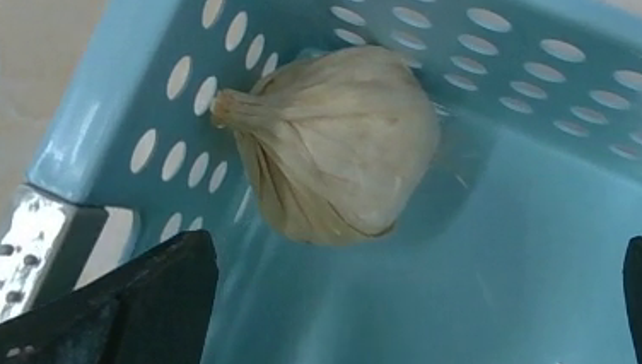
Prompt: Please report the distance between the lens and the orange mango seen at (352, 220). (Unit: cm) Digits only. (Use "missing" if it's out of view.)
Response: missing

